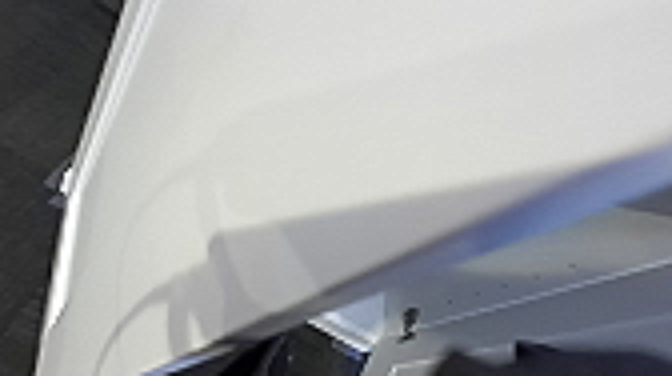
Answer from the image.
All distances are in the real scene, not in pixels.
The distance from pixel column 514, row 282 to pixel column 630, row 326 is 22.2cm.
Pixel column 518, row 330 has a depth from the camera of 64.4cm.
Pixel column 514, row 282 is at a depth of 72.0cm.
